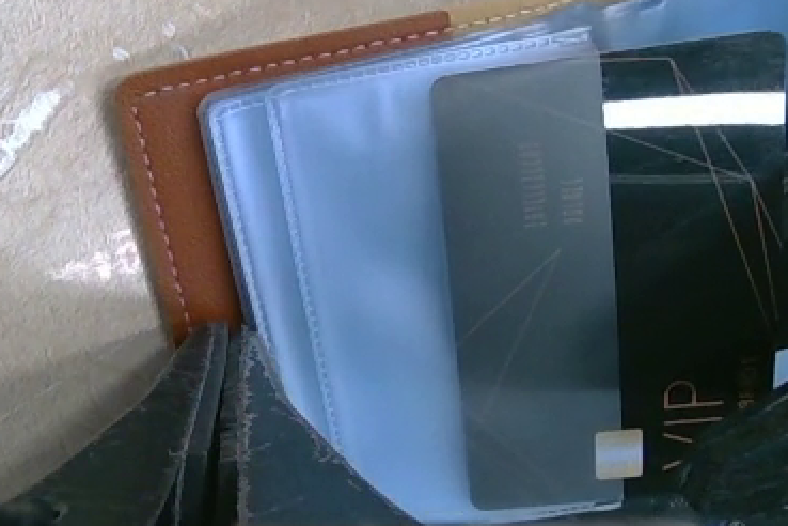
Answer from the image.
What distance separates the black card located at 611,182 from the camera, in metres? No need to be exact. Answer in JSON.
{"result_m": 0.13}
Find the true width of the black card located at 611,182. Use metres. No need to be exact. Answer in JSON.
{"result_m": 0.05}
